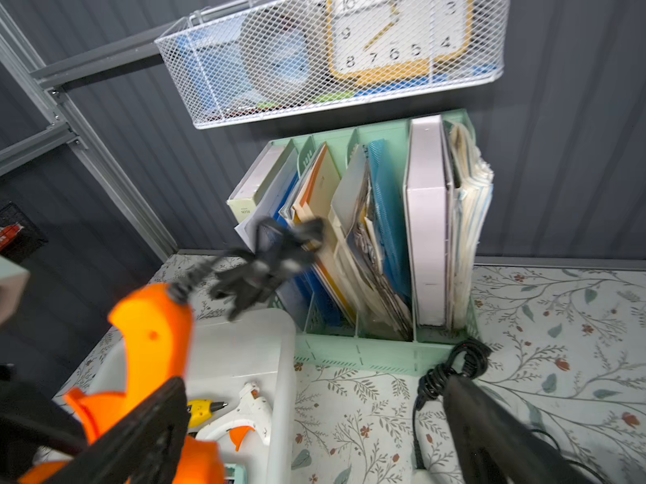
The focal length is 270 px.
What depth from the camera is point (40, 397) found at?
15.1 cm

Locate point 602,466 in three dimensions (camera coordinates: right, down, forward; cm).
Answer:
(31.7, 23.7, 31.5)

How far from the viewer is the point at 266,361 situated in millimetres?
495

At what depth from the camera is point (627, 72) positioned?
33.2 centimetres

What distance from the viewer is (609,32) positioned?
315mm

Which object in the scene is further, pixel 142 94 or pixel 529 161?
pixel 142 94

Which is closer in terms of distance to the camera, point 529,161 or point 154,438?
point 154,438

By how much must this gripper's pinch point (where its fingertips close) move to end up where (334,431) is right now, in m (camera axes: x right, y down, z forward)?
(0.017, 0.209, 0.304)

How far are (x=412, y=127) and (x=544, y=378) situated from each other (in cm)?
38.5

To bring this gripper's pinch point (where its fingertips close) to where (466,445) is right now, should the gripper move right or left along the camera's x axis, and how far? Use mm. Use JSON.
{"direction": "right", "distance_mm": 45}

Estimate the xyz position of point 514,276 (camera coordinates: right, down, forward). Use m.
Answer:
(0.355, 0.058, 0.507)

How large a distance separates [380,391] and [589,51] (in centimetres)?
50.2

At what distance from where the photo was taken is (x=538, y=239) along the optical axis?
51.1cm

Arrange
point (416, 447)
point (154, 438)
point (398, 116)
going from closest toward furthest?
point (154, 438) → point (416, 447) → point (398, 116)

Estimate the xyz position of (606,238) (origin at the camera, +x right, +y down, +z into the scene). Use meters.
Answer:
(0.492, -0.005, 0.474)

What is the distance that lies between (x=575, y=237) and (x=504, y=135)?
0.240 meters

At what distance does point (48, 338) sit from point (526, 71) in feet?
3.261

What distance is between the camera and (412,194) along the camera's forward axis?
0.313 metres

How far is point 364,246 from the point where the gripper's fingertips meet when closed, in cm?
25.5

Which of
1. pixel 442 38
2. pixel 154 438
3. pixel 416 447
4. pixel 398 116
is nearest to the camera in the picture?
pixel 154 438

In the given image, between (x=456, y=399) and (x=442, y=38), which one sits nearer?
(x=456, y=399)

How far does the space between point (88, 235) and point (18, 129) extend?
237mm

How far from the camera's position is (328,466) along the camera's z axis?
0.373 metres

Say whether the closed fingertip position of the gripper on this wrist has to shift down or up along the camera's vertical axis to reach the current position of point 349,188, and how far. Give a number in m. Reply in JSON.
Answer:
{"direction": "up", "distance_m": 0.118}

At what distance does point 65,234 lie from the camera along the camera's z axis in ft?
2.042

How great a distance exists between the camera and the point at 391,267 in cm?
41.6

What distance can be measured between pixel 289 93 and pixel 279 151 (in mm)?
134
